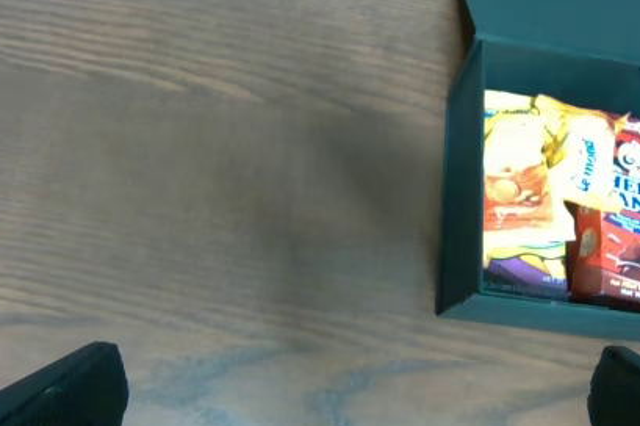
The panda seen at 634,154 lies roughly 342 mm from the fingertips.
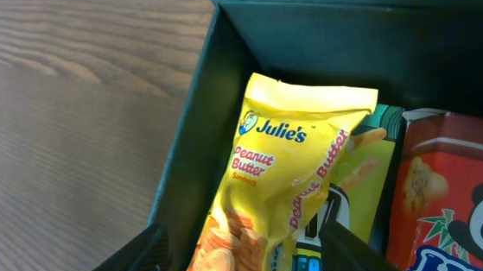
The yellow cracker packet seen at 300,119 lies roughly 54 mm from the fingertips.
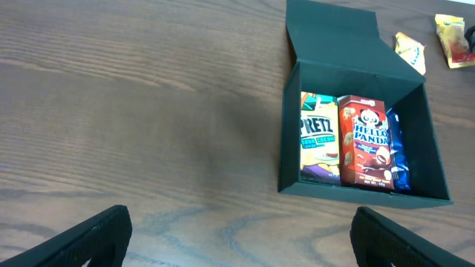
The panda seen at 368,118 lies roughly 334 mm from the fingertips.
